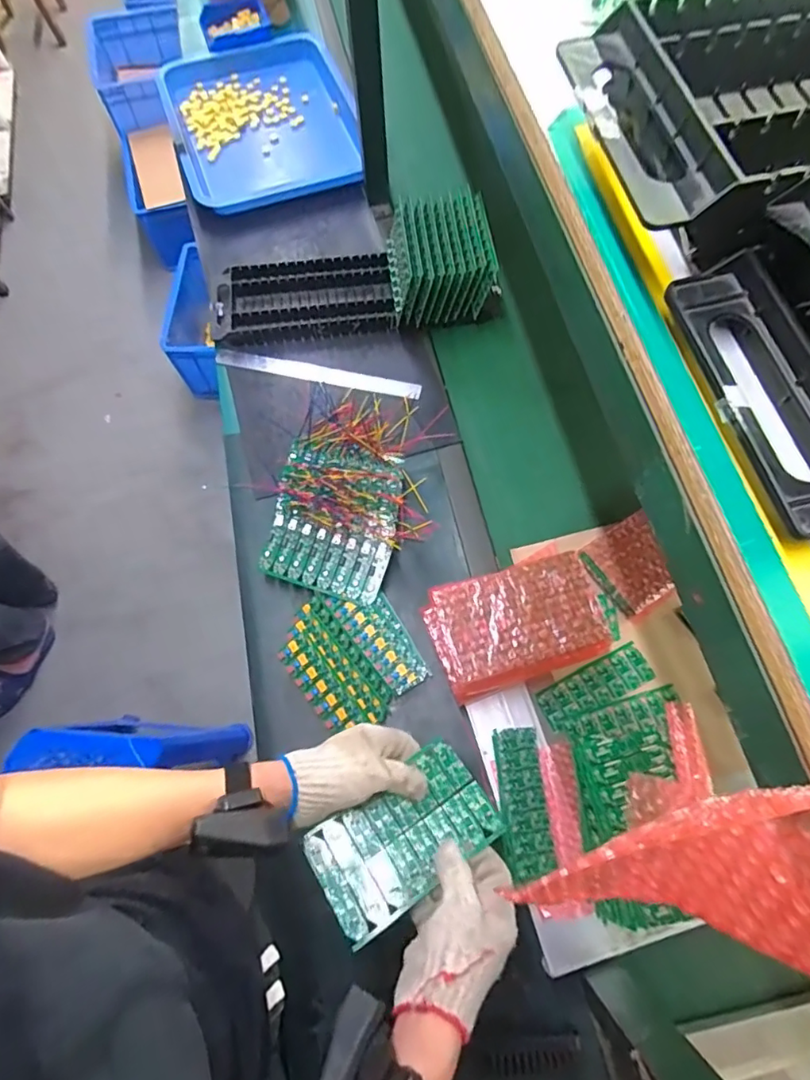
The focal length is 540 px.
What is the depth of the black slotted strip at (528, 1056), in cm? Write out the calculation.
Endpoints: (486, 1057), (581, 1047)
Actual span ≈ 9.4 cm
Span in the image = sqrt((581 - 486)^2 + (1057 - 1047)^2) = 96 px
Depth = focal length * actual span / span in the image = 540 * 9.4 / 96 = 52.9 cm
